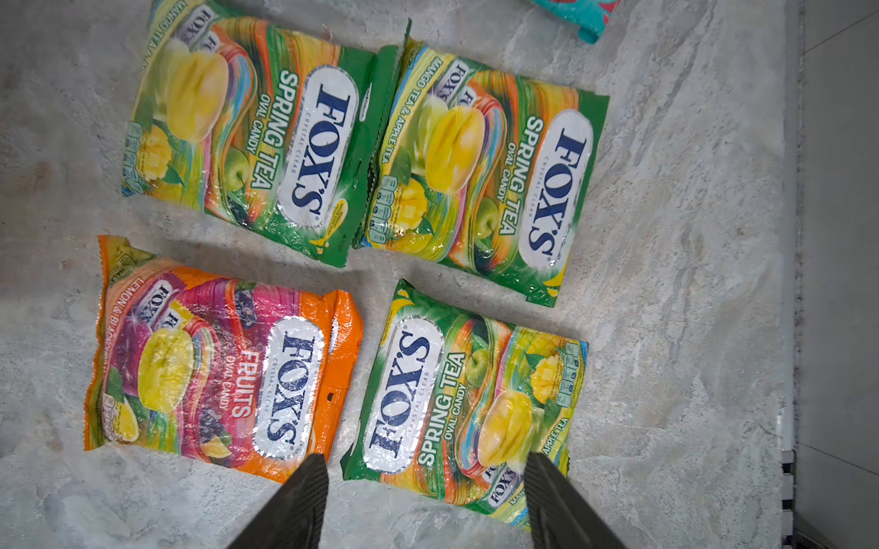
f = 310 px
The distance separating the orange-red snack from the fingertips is one hundred sixty millimetres.
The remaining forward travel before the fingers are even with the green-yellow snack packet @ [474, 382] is ninety-eight millimetres.
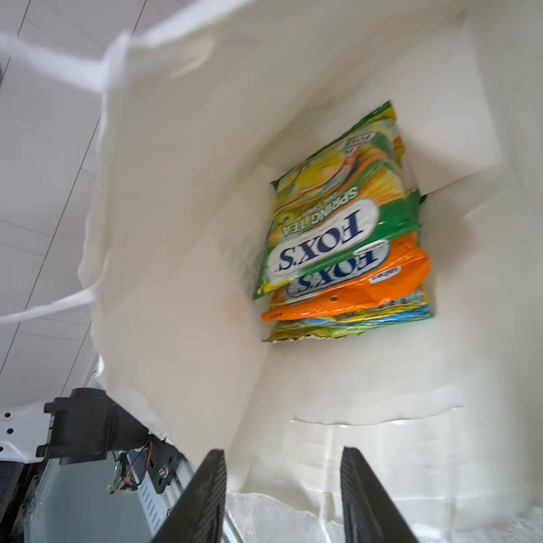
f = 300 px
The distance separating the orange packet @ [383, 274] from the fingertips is one hundred fifty-five millimetres.
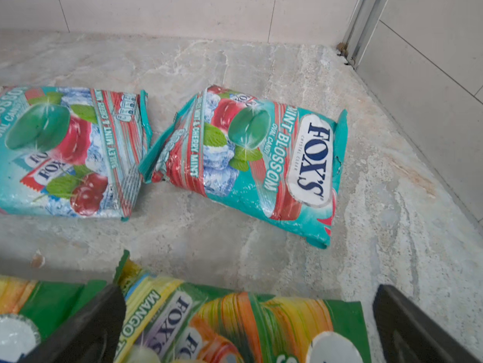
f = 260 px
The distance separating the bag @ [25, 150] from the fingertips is one hundred eighty-one millimetres.
